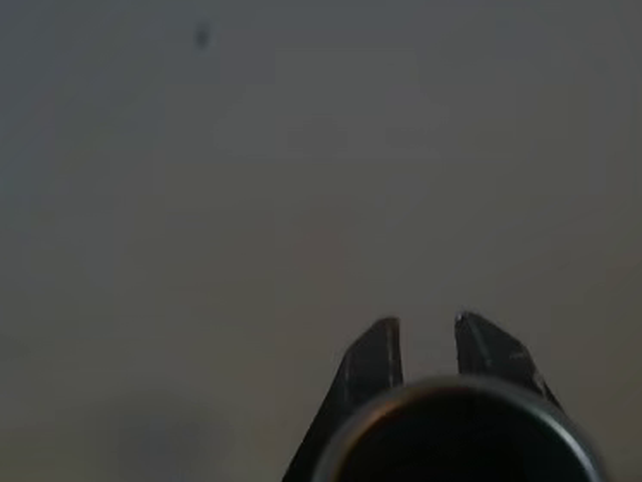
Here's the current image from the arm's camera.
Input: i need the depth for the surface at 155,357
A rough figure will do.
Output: 18 in
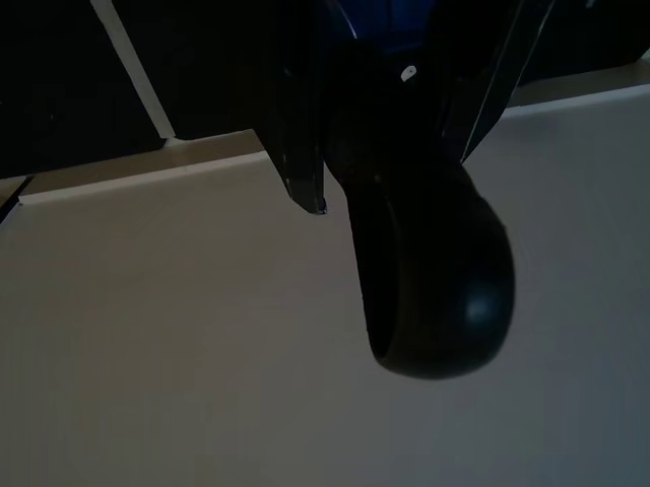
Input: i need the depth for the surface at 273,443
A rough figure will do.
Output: 15 in
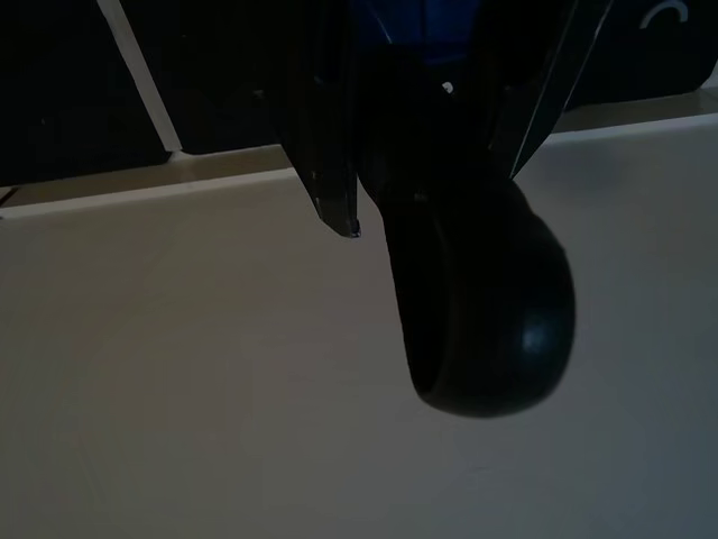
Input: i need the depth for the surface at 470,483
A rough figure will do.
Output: 14 in
